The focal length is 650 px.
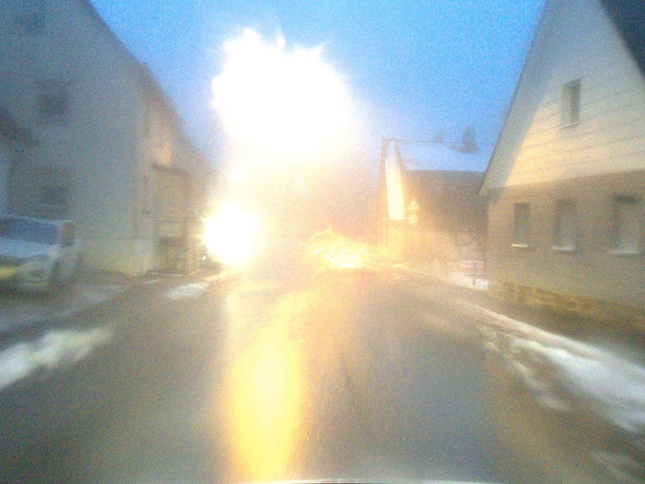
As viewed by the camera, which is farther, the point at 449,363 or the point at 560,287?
the point at 560,287

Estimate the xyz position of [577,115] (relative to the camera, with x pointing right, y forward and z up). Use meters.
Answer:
(5.12, 12.92, 2.42)

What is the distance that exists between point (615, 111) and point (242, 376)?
8.54 metres

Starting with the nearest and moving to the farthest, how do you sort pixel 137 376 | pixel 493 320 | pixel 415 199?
pixel 137 376, pixel 493 320, pixel 415 199

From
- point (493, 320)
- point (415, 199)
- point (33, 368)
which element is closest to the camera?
point (33, 368)

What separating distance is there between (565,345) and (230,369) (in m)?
5.26

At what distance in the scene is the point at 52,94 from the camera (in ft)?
70.4

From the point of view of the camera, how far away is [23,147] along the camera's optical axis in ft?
69.4

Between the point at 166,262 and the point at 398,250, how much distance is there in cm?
1363

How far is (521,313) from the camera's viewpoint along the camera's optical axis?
44.7 ft

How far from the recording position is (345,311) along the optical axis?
544 inches

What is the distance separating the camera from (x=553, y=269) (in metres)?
13.8

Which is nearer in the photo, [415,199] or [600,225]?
[600,225]

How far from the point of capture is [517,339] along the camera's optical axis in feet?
33.5

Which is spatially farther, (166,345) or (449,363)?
(166,345)

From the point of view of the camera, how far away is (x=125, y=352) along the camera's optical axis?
28.3 ft

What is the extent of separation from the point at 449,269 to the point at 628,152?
51.8 feet

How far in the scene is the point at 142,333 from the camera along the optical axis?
10062 millimetres

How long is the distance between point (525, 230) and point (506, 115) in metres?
2.65

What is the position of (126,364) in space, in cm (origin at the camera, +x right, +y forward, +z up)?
(-233, 782, -139)

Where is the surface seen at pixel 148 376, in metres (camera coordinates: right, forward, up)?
(-1.88, 7.09, -1.38)

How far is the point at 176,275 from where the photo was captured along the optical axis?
2454 centimetres

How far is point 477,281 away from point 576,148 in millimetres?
13466
